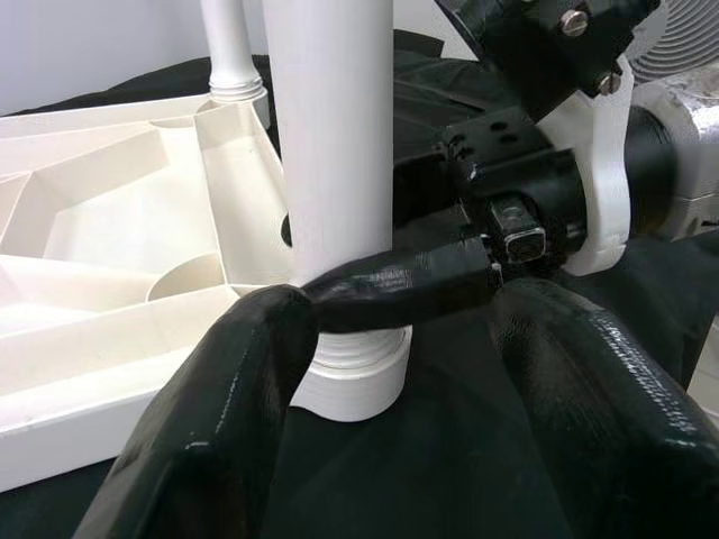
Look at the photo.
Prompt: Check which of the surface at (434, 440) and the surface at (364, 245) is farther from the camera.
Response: surface at (434, 440)

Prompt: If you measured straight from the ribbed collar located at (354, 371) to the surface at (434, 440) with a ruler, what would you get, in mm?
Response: 55

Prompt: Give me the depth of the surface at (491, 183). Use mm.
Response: 135

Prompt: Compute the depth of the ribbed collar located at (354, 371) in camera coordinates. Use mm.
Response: 162

